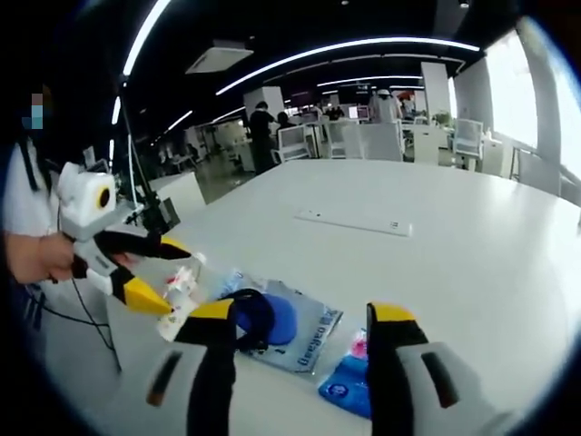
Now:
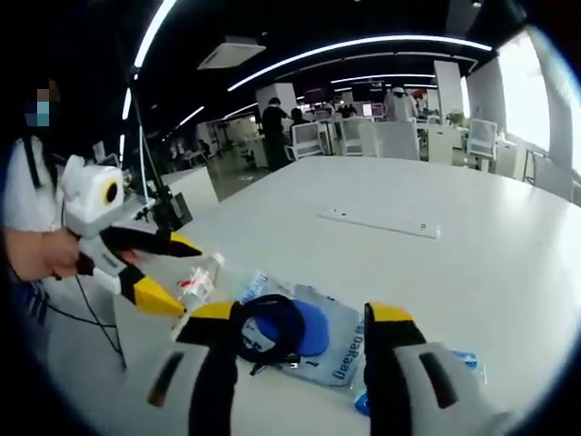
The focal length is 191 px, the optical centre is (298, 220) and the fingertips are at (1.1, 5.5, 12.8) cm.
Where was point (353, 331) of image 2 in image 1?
[317, 321]
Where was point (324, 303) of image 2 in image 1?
[293, 297]
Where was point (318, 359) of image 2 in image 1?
[285, 347]
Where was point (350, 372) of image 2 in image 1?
[313, 359]
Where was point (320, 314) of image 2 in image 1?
[289, 307]
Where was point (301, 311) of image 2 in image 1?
[271, 304]
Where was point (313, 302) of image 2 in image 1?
[283, 296]
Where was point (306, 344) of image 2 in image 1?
[274, 334]
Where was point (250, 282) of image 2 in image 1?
[228, 279]
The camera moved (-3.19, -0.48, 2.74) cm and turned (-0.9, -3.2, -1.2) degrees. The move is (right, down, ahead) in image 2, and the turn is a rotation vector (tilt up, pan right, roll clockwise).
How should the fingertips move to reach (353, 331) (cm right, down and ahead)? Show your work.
Match in image 1: (317, 321)
Lens distortion: too large to triangulate
Depth by eye ≈ 20.2 cm
Right of the camera ≈ 6.9 cm
Down from the camera ≈ 13.7 cm
Offset = (right, down, depth) − fingertips = (6.9, 13.7, 20.2) − (1.1, 5.5, 12.8) = (5.8, 8.2, 7.4) cm
Between the fingers? no
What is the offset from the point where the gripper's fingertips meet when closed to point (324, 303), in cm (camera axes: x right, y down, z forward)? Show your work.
Match in image 1: (293, 297)
Lens distortion: too large to triangulate
Depth by eye ≈ 25.2 cm
Right of the camera ≈ 3.7 cm
Down from the camera ≈ 11.8 cm
Offset = (right, down, depth) − fingertips = (3.7, 11.8, 25.2) − (1.1, 5.5, 12.8) = (2.6, 6.3, 12.4) cm
Between the fingers? no
